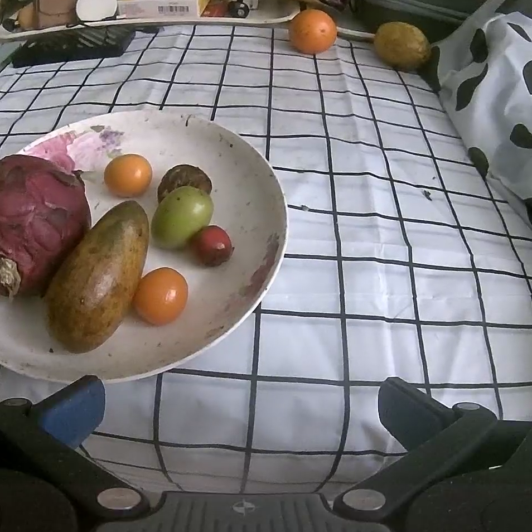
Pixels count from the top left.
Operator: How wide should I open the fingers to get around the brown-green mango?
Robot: ~3.6cm
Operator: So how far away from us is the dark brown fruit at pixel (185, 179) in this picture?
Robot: ~24.7cm
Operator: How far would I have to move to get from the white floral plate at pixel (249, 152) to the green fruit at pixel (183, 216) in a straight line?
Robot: ~6.7cm
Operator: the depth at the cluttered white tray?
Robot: ~45.7cm
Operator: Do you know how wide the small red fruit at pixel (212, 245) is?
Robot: ~2.1cm
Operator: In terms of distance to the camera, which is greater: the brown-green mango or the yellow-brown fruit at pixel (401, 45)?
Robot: the yellow-brown fruit
